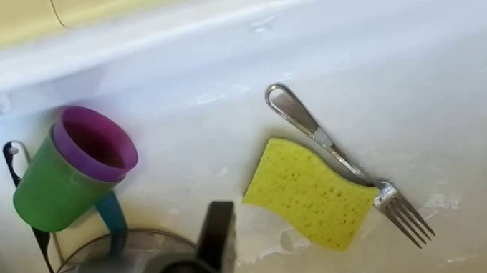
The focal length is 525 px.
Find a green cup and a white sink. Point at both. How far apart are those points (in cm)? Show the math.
Green cup: pixel (56, 190), depth ≈ 44.7 cm
White sink: pixel (423, 25), depth ≈ 47.5 cm
Offset across the image ≈ 35.2 cm
Depth offset = 47.5 − 44.7 = 2.8 cm
Total distance = √(offset across the image² + depth offset²) = √(35.2² + 2.8²) = 35.3 cm
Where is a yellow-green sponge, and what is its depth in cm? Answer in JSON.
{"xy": [311, 194], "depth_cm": 49.7}
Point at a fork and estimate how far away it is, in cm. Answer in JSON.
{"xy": [323, 137], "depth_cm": 50.1}
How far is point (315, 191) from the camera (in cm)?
49.6
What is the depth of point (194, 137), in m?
0.505
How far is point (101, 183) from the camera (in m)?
0.448
